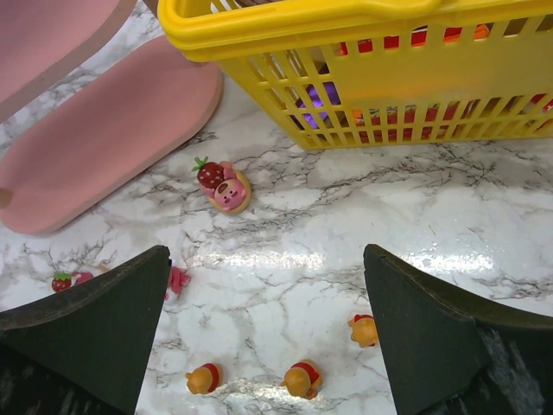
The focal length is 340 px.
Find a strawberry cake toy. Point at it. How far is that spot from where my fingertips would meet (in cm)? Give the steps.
Where the fingertips would meet: at (264, 254), depth ≈ 14.9 cm
Strawberry cake toy: at (225, 185), depth ≈ 39.1 cm
Forward = object depth - fingertip depth = 39.1 - 14.9 = 24.2 cm
Right of the fingertips ≈ -5.5 cm
Down from the fingertips ≈ -4.7 cm
Total distance = √(forward² + right² + down²) = √(24.2² + (-5.5)² + (-4.7)²) = 25.3 cm
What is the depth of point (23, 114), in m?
0.584
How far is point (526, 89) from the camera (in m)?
0.250
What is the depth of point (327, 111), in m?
0.301
